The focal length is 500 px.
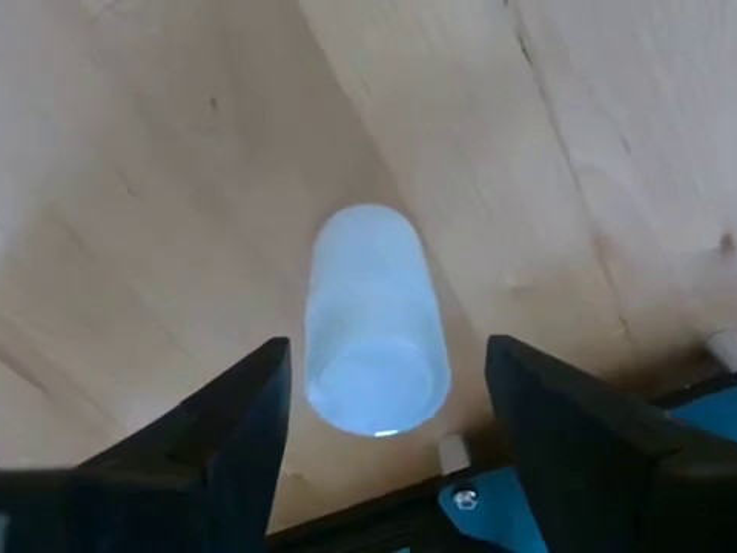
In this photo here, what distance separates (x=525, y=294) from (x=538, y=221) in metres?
0.026

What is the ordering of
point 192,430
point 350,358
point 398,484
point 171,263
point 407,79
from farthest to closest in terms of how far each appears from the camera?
point 398,484 → point 171,263 → point 407,79 → point 350,358 → point 192,430

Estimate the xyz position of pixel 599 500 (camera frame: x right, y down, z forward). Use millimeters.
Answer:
(32, 31, 70)

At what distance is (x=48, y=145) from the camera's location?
140mm

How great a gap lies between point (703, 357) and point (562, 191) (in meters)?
0.090

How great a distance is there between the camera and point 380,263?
127mm

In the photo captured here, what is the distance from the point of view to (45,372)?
183mm

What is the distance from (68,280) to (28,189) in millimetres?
33

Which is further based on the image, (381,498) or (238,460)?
(381,498)

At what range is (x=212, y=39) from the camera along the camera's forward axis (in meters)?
0.127

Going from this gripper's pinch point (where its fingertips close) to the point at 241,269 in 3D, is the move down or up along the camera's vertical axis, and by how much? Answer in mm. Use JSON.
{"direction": "up", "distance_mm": 20}

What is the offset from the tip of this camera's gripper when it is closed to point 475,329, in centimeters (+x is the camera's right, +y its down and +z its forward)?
(3.1, 0.1, 6.5)

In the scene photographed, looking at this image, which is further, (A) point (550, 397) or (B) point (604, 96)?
(B) point (604, 96)

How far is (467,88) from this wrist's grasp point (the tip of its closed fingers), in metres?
0.076

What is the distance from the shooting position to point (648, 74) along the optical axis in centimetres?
13.3

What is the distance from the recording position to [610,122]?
139mm

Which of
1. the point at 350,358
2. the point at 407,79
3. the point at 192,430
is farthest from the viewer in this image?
the point at 407,79

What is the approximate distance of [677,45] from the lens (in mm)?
130

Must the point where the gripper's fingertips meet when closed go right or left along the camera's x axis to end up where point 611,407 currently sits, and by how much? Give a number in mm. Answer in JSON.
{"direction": "right", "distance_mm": 28}

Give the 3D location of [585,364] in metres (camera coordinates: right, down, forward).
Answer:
(0.079, 0.032, 0.183)

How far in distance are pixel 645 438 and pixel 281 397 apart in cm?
5.8

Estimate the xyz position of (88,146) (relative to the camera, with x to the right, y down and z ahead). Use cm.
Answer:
(-8.2, -3.8, 14.1)

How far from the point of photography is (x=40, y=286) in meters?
0.164

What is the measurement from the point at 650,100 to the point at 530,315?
74 mm

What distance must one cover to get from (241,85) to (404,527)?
177 millimetres

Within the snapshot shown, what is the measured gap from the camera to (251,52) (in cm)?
12.9
